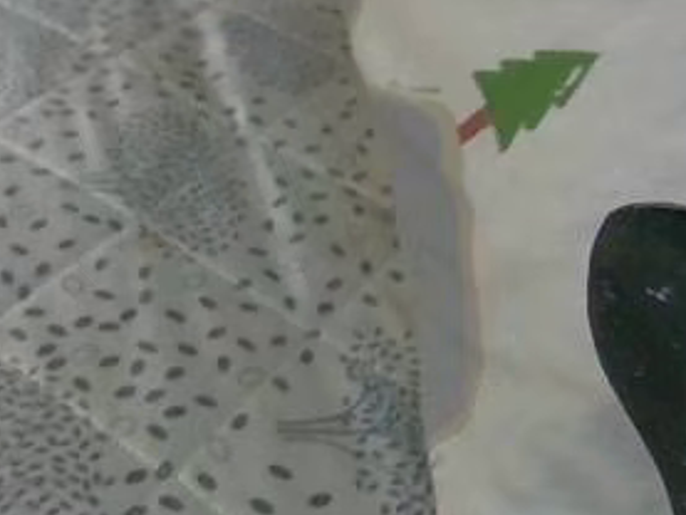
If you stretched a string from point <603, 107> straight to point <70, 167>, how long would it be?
24.5 centimeters
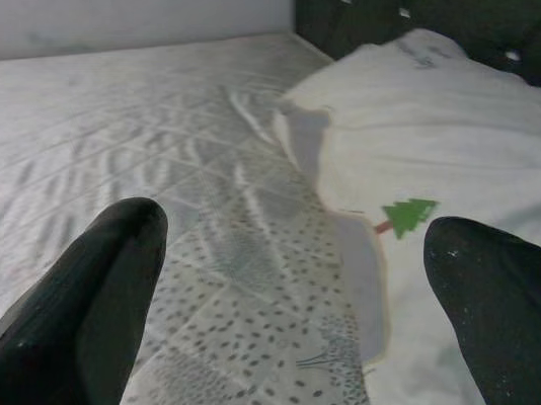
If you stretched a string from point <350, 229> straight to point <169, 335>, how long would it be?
20.8 centimeters
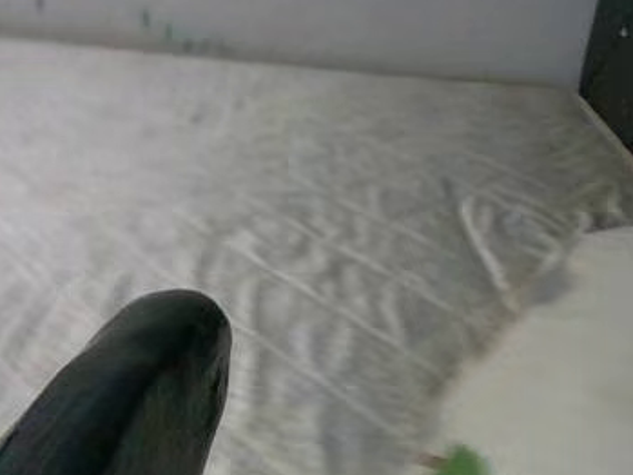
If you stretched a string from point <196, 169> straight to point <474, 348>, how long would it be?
47.4 centimeters
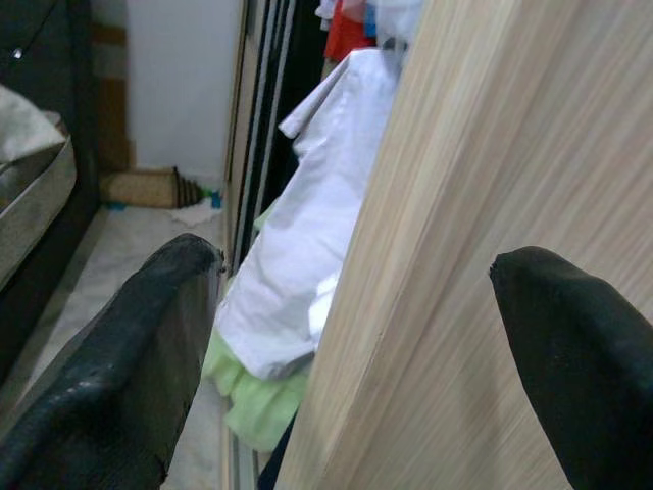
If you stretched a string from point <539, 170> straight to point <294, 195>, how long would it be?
52.6 centimeters
